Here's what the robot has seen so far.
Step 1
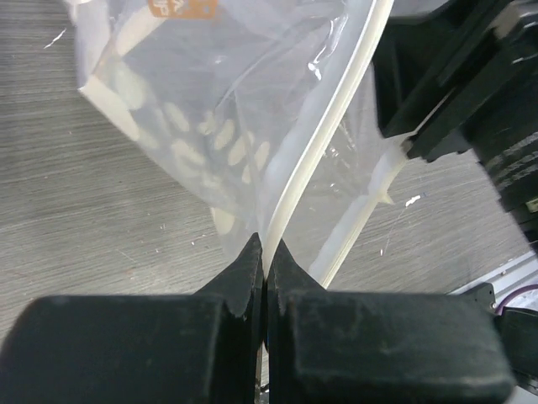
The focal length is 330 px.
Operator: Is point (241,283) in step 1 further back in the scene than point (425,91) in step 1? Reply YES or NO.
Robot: NO
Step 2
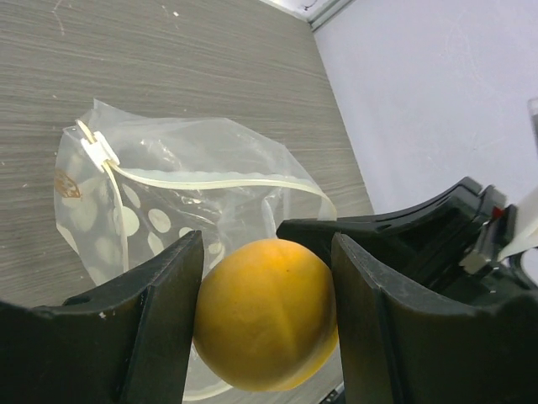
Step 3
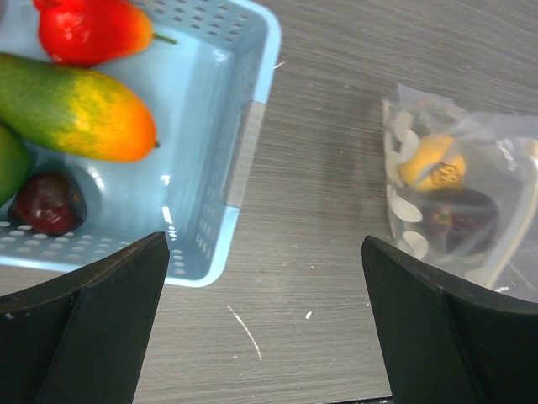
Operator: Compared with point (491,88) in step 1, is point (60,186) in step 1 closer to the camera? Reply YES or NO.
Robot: NO
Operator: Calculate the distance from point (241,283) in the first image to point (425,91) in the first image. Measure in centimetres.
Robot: 12.6 centimetres
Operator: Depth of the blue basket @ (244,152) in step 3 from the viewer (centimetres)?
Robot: 24.3 centimetres
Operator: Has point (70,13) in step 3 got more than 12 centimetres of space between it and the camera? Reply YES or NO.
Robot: YES
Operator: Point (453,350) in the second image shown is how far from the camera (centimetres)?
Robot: 5.2 centimetres
